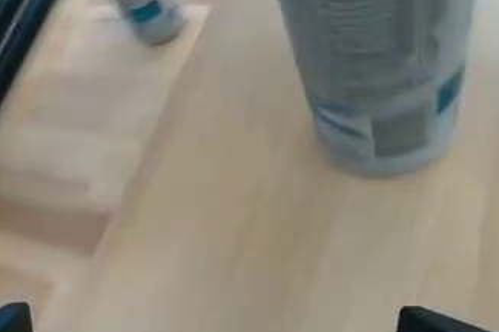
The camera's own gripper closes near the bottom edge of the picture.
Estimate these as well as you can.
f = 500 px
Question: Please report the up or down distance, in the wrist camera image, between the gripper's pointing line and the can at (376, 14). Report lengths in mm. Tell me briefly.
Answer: Looks like 66 mm up.

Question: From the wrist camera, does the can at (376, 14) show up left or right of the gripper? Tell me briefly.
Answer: Right, that's it.

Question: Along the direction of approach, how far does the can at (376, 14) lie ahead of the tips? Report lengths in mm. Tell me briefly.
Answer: 60 mm ahead.

